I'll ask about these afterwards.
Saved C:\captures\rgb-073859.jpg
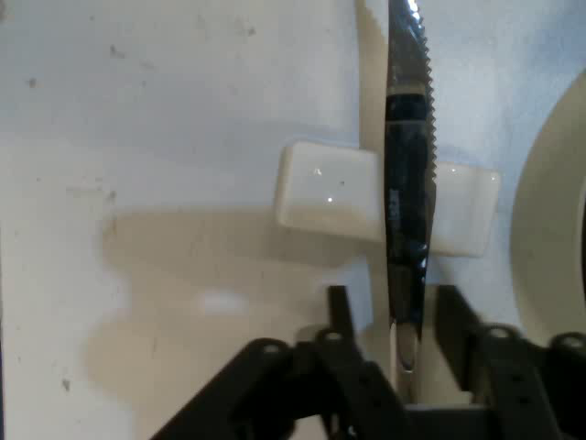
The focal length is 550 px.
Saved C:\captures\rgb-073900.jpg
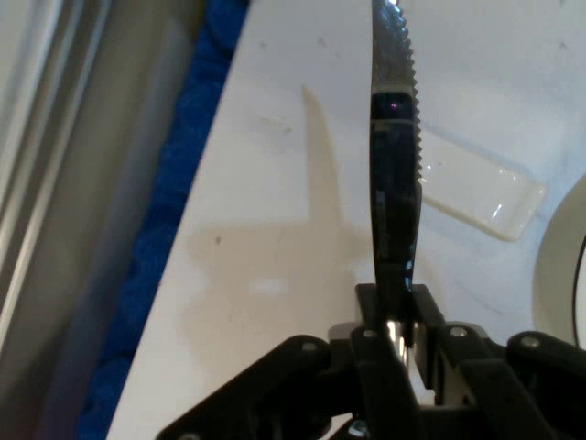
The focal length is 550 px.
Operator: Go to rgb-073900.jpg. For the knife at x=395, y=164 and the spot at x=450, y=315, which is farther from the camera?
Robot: spot at x=450, y=315
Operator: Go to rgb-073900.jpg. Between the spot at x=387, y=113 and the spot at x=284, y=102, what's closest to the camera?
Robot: spot at x=387, y=113
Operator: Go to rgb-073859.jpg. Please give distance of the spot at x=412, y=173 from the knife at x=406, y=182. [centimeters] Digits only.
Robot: 0.4
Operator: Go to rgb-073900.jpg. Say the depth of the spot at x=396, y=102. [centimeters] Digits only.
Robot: 15.5
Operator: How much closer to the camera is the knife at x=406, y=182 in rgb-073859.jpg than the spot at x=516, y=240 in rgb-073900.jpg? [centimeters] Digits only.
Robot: 10.5
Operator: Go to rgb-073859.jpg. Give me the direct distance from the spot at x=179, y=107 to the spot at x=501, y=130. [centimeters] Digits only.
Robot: 12.2
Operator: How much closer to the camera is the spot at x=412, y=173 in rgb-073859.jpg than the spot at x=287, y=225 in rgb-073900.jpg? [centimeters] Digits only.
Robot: 13.0
